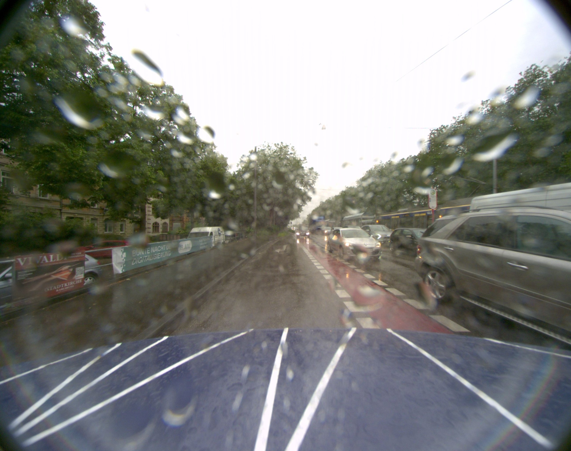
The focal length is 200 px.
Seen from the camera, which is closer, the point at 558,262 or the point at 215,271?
the point at 558,262

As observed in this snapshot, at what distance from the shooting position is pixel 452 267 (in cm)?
343

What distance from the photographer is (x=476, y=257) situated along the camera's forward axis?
308 cm

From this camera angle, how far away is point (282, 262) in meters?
9.30

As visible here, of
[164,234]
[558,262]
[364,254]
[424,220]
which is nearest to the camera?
[558,262]

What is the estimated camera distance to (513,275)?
2.52 meters

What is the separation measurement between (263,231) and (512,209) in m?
29.6

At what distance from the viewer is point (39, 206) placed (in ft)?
70.2

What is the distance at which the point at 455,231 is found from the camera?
364 cm

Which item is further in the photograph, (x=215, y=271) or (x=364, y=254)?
(x=364, y=254)

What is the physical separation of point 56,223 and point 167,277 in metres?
17.9

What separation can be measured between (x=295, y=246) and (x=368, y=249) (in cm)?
825

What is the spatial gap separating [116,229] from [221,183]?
18.9 m

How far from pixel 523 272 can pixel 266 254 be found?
10.8m

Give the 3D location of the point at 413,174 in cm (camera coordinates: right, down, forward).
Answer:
(2373, -988, 3744)

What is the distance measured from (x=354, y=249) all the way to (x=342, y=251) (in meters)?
0.63

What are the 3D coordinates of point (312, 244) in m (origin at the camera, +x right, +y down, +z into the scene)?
(2.39, 1.51, 18.33)

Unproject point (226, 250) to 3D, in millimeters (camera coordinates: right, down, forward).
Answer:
(-3901, 1496, 13044)

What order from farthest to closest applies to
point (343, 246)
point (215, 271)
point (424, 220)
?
point (424, 220) > point (343, 246) > point (215, 271)

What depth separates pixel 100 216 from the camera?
1135 inches

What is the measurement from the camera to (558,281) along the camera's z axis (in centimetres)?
213

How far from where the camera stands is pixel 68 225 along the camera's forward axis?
17.7 meters
